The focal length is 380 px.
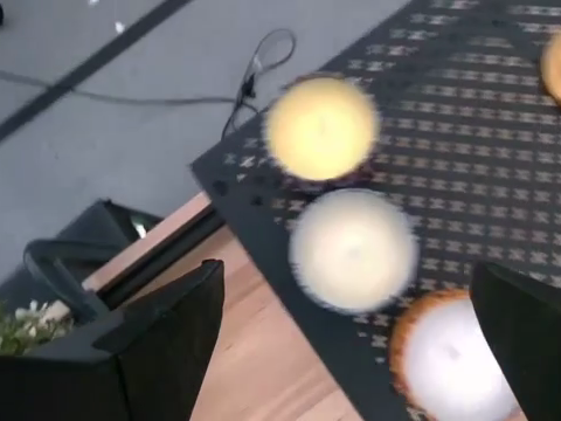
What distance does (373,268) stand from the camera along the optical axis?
0.174 meters

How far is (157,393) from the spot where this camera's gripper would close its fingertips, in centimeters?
5.8

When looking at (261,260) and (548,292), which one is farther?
(261,260)

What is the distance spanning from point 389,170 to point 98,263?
0.329 meters

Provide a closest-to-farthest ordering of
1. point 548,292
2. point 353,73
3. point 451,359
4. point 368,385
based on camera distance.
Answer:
1. point 548,292
2. point 451,359
3. point 368,385
4. point 353,73

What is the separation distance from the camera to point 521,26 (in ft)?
0.698

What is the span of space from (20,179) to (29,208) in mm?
116

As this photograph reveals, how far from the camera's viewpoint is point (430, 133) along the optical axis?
0.214 metres

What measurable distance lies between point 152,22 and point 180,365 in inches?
62.25

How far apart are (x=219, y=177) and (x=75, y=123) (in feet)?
4.584

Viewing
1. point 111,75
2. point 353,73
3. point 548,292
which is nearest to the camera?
point 548,292

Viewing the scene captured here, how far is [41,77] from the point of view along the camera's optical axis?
4.835 ft

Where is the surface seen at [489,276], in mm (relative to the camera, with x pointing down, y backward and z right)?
(17, -89, 52)

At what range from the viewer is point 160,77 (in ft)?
4.514

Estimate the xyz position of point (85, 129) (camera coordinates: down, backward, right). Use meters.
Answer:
(-0.286, -1.402, -0.681)

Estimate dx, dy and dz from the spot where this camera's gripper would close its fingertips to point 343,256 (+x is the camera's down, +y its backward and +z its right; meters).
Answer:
(0.002, -0.071, 0.009)

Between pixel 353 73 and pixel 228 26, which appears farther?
pixel 228 26

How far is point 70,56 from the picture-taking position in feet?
4.807

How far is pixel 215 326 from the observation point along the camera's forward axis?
0.098 meters

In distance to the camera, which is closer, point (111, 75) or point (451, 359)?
point (451, 359)

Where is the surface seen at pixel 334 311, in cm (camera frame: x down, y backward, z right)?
(5.6, -20.6, 3.0)

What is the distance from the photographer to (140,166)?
4.386 ft

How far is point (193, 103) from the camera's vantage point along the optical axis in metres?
1.336

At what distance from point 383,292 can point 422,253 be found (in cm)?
4.7

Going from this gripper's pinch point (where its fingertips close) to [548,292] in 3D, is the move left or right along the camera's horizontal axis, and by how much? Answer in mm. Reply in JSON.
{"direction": "right", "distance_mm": 36}

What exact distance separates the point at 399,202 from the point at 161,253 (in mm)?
235

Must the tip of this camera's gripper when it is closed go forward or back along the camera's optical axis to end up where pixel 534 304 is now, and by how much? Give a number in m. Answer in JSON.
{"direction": "back", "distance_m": 0.035}
